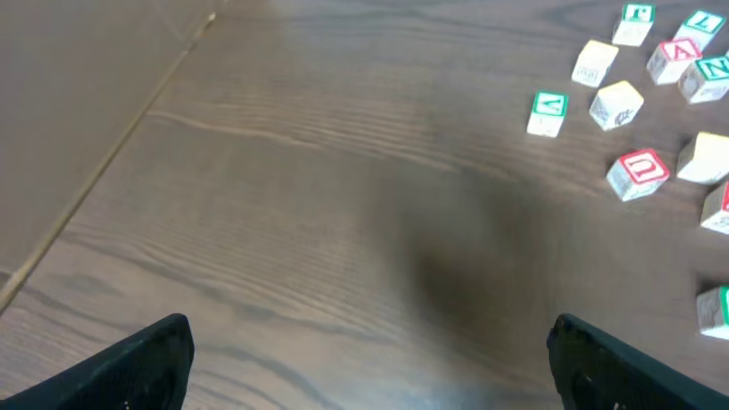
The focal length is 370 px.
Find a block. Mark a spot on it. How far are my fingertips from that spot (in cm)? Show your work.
Where the fingertips would meet: pixel (363, 337), depth ~ 9.5 cm
Block: pixel (639, 172), depth ~ 31.5 cm
Forward = object depth - fingertip depth = 31.5 - 9.5 = 22.0 cm
Right of the fingertips ~ 23.5 cm
Down from the fingertips ~ -6.2 cm
Total distance = sqrt(forward**2 + right**2 + down**2) = sqrt(22.0**2 + 23.5**2 + (-6.2)**2) = 32.8 cm
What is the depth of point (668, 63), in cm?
36.3
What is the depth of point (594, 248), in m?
0.323
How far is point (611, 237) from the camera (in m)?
0.325
